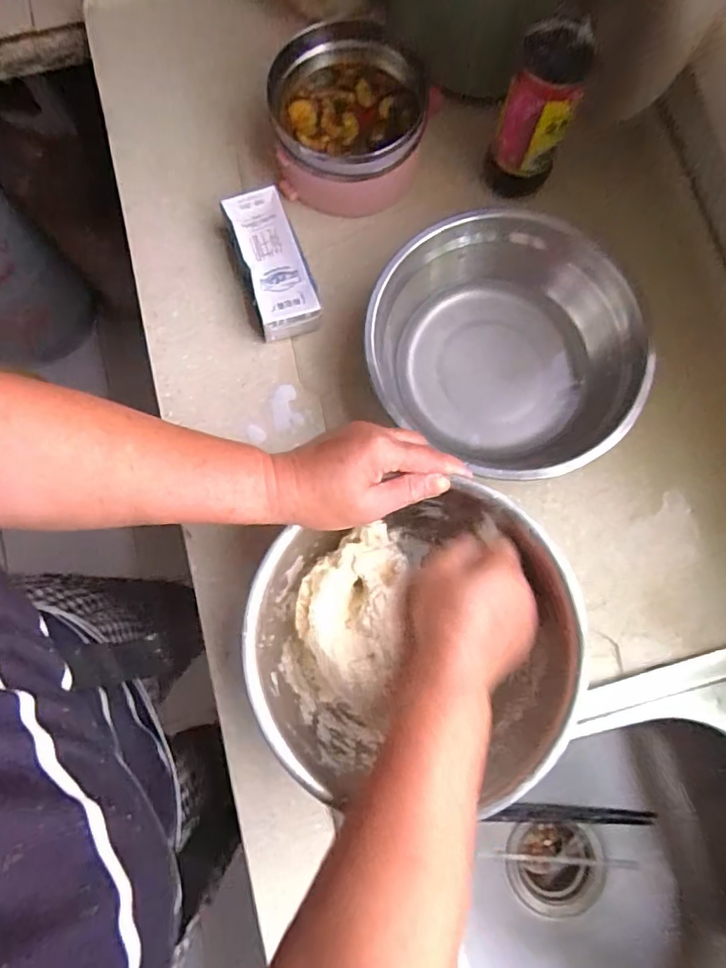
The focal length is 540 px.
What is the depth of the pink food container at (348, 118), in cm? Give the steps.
Opposite edges: (348, 18), (348, 218)
Actual size ≈ 18.8 cm
Apparent size = 218 - 18 = 200 px
Distance from the camera = focal length × actual size / apparent size = 540 × 18.8 / 200 = 50.8 cm
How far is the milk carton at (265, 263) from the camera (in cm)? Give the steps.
Opposite edges: (247, 192), (298, 335)
Actual size ≈ 14.1 cm
Apparent size = √((298 - 247)² + (335 - 192)²) = 152 px
Distance from the camera = focal length × actual size / apparent size = 540 × 14.1 / 152 = 50.1 cm
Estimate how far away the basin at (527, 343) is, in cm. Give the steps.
Opposite edges: (363, 346), (654, 346)
Actual size ≈ 25.3 cm
Apparent size = 654 - 363 = 291 px
Distance from the camera = focal length × actual size / apparent size = 540 × 25.3 / 291 = 46.9 cm
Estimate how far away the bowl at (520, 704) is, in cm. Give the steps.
Opposite edges: (241, 648), (586, 648)
Actual size ≈ 26.3 cm
Apparent size = 586 - 241 = 345 px
Distance from the camera = focal length × actual size / apparent size = 540 × 26.3 / 345 = 41.2 cm
